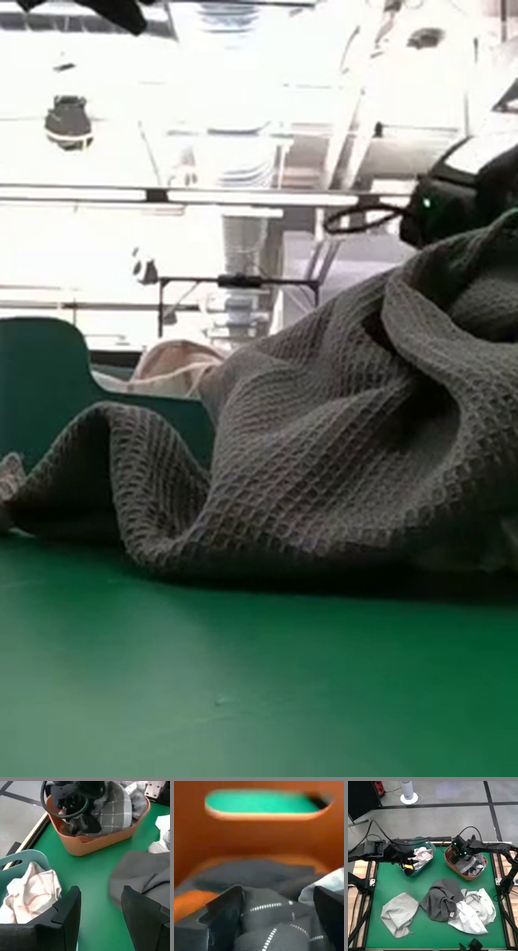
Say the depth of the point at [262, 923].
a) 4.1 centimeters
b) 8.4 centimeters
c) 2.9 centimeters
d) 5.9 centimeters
b

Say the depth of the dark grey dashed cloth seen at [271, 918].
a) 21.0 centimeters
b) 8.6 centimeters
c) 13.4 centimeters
b

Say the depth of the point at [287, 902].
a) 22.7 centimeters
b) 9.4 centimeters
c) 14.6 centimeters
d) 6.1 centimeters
b

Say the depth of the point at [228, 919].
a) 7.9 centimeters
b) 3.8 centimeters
a

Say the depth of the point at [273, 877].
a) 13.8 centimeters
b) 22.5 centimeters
a

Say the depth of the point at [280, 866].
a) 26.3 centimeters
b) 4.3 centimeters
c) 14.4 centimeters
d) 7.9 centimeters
c

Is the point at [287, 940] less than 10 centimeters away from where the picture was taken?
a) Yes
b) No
a

